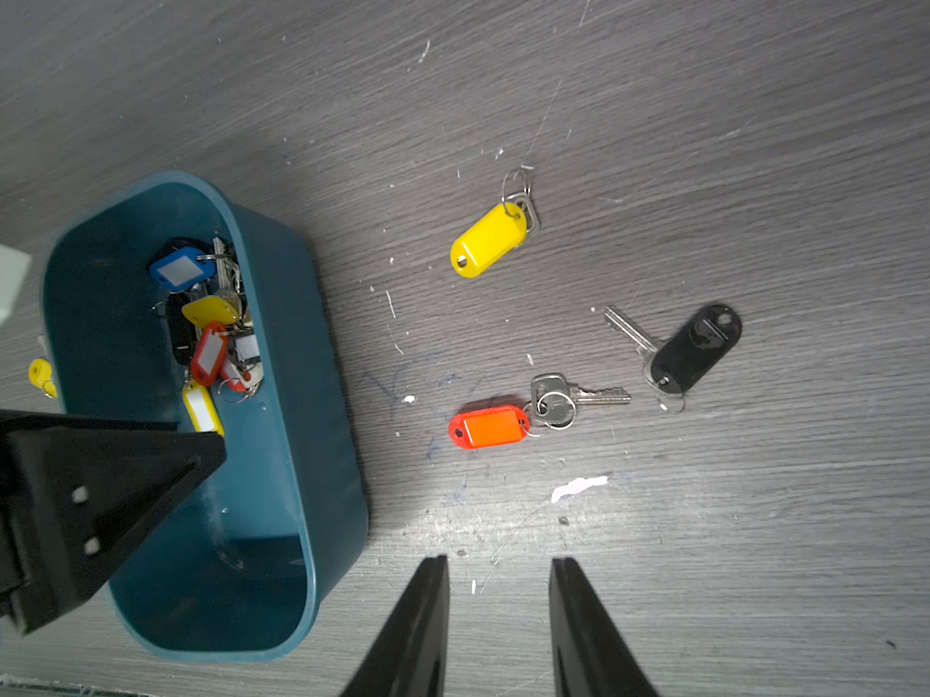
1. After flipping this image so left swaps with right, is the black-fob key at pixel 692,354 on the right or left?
left
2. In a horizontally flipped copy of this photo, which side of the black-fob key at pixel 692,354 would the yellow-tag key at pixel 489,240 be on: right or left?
right
